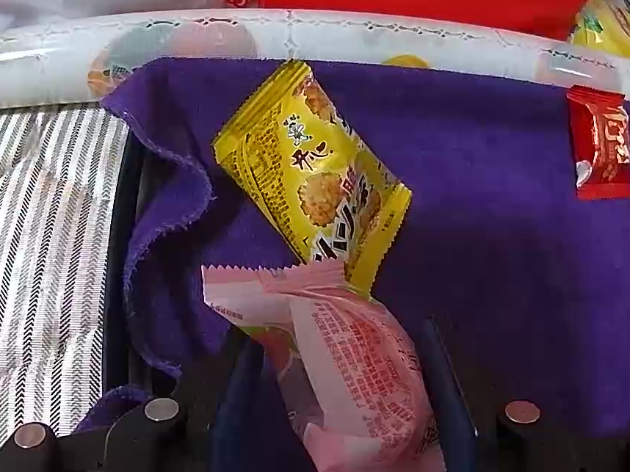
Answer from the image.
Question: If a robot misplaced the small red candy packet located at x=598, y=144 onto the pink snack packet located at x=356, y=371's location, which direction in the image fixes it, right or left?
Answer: right

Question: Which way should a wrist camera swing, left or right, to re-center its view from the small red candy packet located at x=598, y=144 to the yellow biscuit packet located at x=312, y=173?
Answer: left

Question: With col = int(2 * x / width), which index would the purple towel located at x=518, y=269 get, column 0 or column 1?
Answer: column 1

